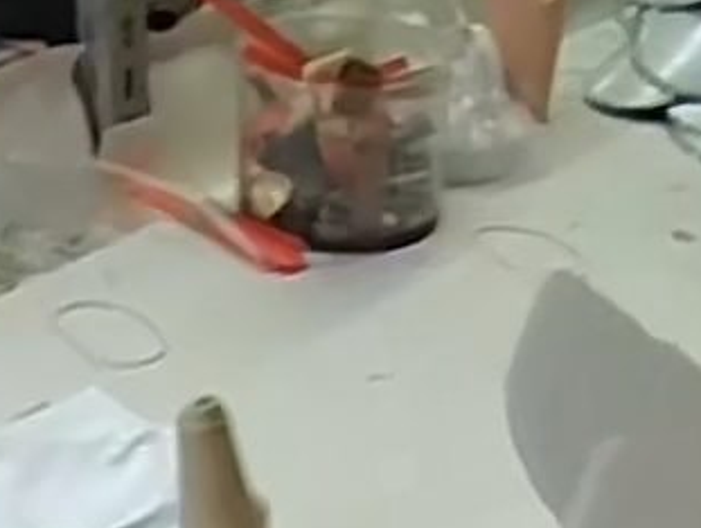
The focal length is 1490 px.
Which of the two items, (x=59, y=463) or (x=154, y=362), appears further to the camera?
(x=154, y=362)

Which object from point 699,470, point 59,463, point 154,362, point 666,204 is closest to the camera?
point 699,470

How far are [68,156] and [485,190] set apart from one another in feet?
0.977

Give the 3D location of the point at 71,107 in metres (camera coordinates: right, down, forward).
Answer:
(-0.190, -0.106, 1.046)

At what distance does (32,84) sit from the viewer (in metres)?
1.019

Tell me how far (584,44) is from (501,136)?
30.7 centimetres

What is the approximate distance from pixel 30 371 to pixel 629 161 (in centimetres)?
51.8

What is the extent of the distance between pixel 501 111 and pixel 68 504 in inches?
24.42

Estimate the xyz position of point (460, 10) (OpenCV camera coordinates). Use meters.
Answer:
(0.092, -0.210, 1.248)

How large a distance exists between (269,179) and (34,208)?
0.163m

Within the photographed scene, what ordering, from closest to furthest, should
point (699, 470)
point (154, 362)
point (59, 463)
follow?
point (699, 470) < point (59, 463) < point (154, 362)

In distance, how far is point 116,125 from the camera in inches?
42.15

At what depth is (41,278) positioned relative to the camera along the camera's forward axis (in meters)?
0.964

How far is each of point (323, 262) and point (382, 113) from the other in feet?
0.492

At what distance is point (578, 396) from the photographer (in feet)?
1.081

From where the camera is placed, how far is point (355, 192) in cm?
100.0

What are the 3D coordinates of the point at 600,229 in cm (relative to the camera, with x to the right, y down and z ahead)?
(18.6, -2.6, 110.4)

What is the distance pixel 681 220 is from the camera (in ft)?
3.659

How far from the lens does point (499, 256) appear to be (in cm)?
105.4

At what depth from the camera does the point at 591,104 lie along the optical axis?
126.3 cm

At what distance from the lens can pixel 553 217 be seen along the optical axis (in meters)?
1.107

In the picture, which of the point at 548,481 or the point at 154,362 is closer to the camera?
the point at 548,481

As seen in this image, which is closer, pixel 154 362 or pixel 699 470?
pixel 699 470
